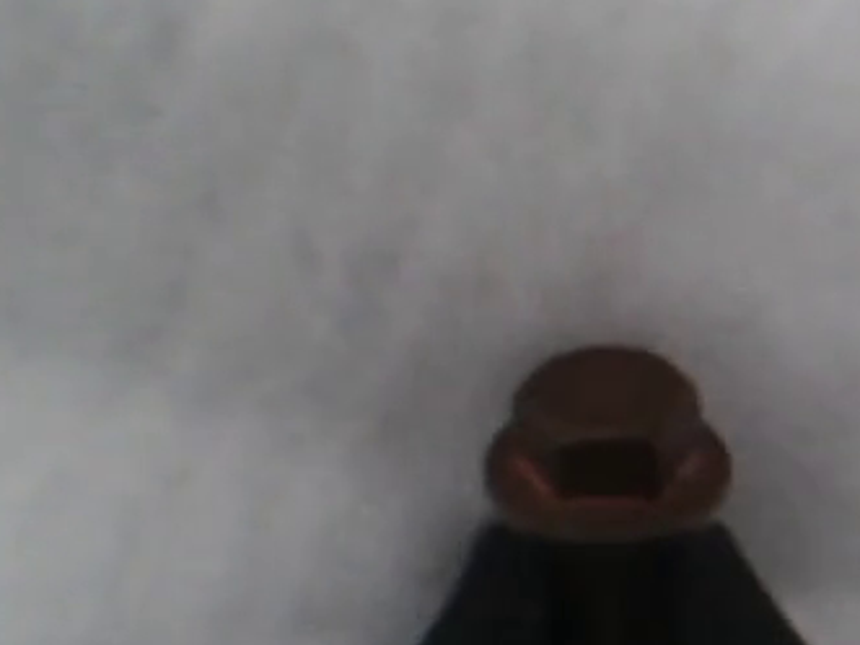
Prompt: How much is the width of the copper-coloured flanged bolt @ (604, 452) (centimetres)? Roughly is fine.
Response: About 2 cm.

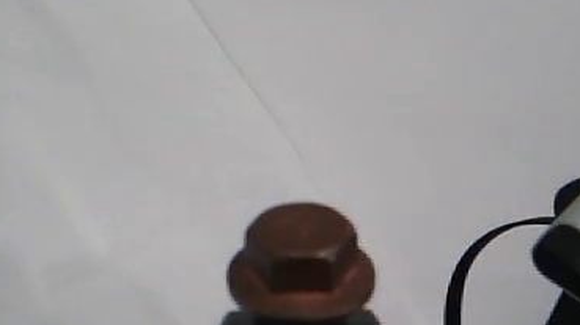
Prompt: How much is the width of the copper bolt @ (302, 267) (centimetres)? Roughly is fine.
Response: About 2 cm.

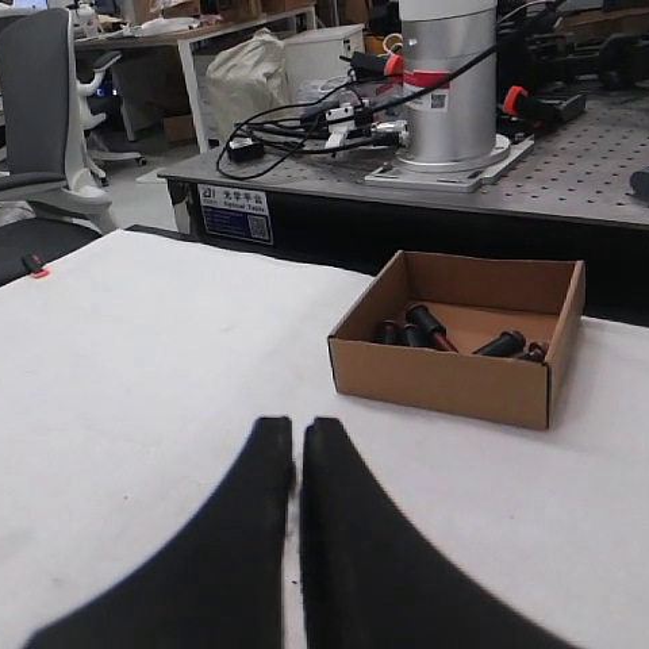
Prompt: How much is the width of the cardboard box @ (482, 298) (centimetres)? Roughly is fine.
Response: About 16 cm.

